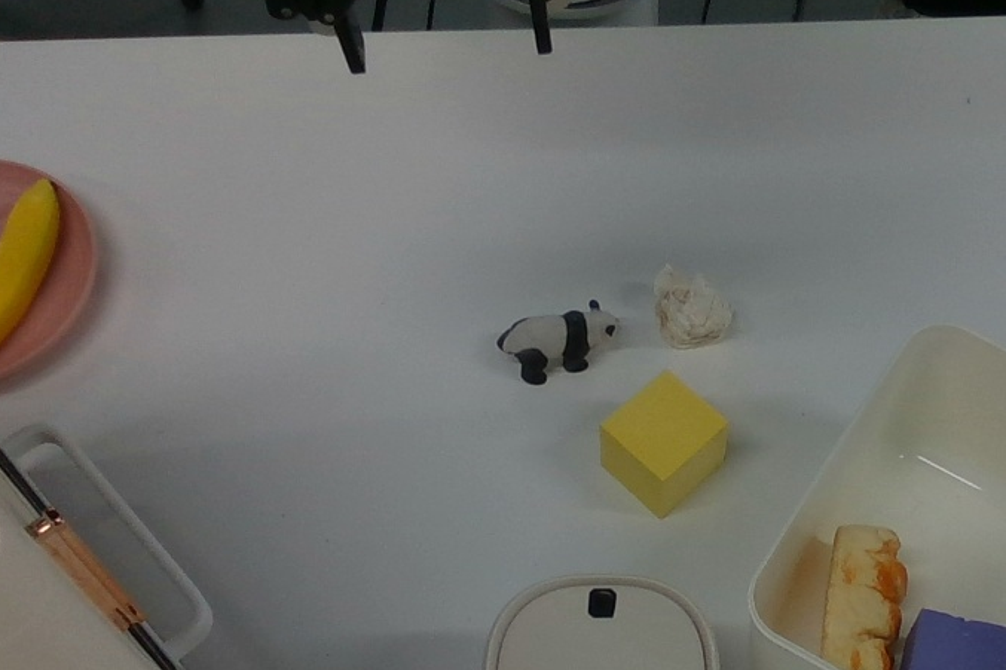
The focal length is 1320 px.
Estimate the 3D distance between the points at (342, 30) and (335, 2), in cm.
2.0
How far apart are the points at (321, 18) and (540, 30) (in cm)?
10.3
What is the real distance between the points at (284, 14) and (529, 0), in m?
0.11
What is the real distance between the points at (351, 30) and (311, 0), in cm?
2.8
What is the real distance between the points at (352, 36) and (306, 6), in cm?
3.1
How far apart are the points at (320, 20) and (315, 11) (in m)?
0.006
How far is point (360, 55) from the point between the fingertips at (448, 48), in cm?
4.3
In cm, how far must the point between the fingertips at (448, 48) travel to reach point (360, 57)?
4.3
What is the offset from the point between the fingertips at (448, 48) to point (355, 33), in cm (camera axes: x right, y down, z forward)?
-4.3, -0.2, -1.3
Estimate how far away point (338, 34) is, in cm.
63.1
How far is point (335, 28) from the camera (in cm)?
62.7
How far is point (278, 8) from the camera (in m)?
0.61
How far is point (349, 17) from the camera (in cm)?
64.2
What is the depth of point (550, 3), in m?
0.63
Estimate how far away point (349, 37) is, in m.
0.64
